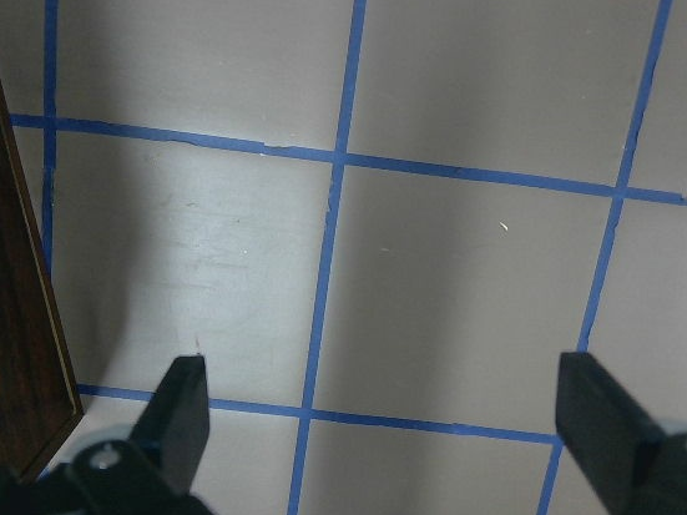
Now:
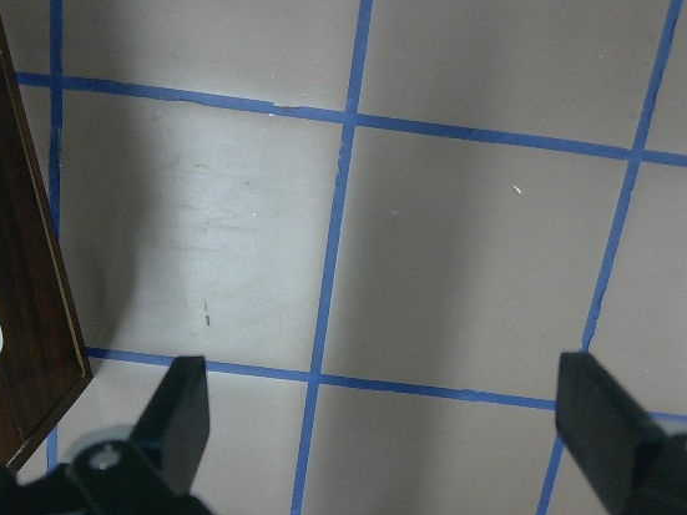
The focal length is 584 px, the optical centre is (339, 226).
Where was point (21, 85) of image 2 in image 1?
[15, 126]
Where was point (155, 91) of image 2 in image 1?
[147, 132]
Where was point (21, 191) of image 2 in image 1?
[14, 231]
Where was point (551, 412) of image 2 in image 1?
[542, 445]
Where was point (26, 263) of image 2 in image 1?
[18, 304]
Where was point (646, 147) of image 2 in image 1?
[629, 185]
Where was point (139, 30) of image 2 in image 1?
[131, 73]
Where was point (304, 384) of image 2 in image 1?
[296, 420]
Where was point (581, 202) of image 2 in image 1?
[567, 238]
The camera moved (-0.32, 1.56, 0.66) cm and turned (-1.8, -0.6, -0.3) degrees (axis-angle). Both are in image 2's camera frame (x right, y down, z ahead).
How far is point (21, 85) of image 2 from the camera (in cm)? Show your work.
Match in image 1: (15, 126)
Lens distortion: small
Corrected for the turn = (15, 126) rotated by (1.8, 0.6, 0.3) degrees = (22, 106)
Shift in y = 106 - 85 = 21 px
Pixels from centre = 106 - 226 = -120 px
Depth = (focal length * move down - pixels from centre * move ahead) / shift = (584 * 1.56 - (-120) * 0.66) / 21 = (911.04 - (-79.2)) / 21 = 990.24 / 21 = 47.2 cm
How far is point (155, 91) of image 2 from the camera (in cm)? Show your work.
Match in image 1: (147, 132)
Lens distortion: small
Corrected for the turn = (147, 132) rotated by (1.8, 0.6, 0.3) degrees = (153, 112)
Shift in y = 112 - 91 = 21 px
Pixels from centre = 112 - 226 = -114 px
Depth = (focal length * move down - pixels from centre * move ahead) / shift = (584 * 1.56 - (-114) * 0.66) / 21 = (911.04 - (-75.24)) / 21 = 986.28 / 21 = 47.0 cm
